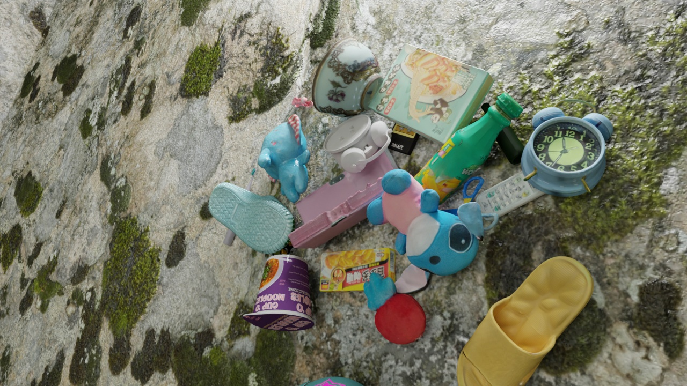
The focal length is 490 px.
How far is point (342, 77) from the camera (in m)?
0.92
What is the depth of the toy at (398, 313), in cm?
82.9
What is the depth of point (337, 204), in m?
0.88
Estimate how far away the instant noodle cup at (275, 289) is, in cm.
94.7
